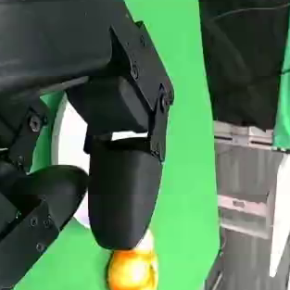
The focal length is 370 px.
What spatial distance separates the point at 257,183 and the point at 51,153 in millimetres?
2534

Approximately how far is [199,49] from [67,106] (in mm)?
369

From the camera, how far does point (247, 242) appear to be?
3386 mm

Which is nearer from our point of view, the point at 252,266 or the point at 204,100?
the point at 204,100

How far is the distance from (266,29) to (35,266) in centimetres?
88.8

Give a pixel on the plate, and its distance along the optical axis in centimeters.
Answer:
(66, 141), 33.3 centimeters

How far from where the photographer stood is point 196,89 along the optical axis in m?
0.64

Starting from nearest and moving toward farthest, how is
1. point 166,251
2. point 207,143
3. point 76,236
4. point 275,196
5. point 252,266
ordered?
point 76,236, point 166,251, point 207,143, point 275,196, point 252,266

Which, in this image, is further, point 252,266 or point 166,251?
point 252,266

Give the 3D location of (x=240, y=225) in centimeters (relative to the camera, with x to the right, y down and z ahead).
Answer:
(66.3, 56.7, 257.1)

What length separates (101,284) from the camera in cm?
44.8

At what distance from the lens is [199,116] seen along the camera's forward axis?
26.23 inches

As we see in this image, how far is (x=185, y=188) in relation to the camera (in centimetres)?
65.7

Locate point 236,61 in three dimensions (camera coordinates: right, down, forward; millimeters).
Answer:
(263, -240, 1091)

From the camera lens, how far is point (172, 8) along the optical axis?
1.741ft

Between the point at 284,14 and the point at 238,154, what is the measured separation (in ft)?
5.33

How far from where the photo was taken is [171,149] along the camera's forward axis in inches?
23.04

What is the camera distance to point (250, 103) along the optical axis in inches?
45.05
